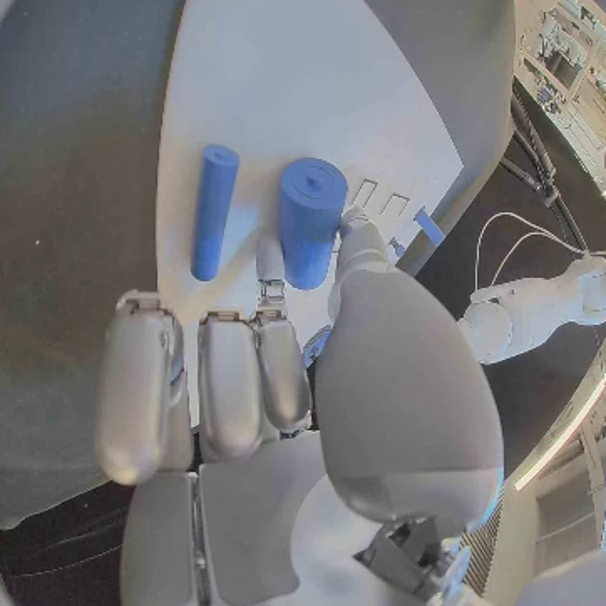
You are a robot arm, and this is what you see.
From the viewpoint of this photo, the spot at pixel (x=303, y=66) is 72mm away.
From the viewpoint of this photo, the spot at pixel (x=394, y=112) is 119mm away.
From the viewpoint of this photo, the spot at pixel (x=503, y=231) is 530mm away.
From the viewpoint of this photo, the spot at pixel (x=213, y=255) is 94mm away.
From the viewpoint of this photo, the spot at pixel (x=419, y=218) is 251mm away.
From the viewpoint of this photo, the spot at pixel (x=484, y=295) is 316mm away.
